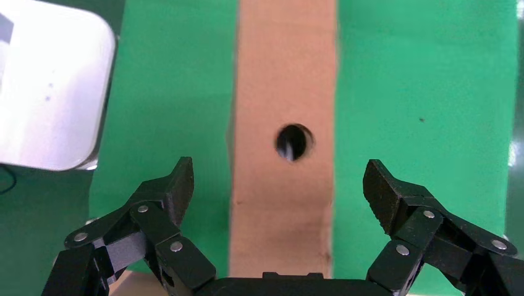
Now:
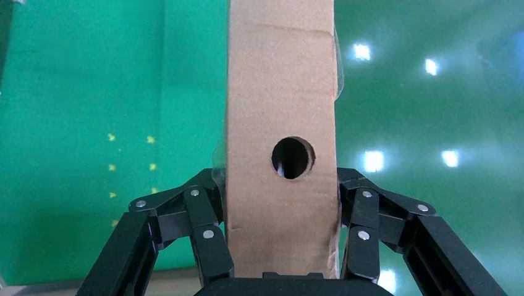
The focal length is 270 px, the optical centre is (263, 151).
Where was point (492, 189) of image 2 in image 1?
out of view
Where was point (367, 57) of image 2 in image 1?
out of view
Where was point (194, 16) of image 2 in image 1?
out of view
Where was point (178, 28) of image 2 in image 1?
out of view
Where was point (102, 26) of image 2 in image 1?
out of view
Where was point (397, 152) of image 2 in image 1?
out of view
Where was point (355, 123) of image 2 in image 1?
out of view
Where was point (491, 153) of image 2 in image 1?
out of view
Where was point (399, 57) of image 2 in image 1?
out of view
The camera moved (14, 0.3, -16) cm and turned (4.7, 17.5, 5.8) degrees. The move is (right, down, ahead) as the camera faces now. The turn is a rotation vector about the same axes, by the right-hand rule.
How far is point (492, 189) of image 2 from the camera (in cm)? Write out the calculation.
In image 1: out of view, so can't triangulate
Estimated depth ≈ 80.7 cm
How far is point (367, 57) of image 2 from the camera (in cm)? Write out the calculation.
In image 1: out of view, so can't triangulate
Estimated depth ≈ 75.4 cm
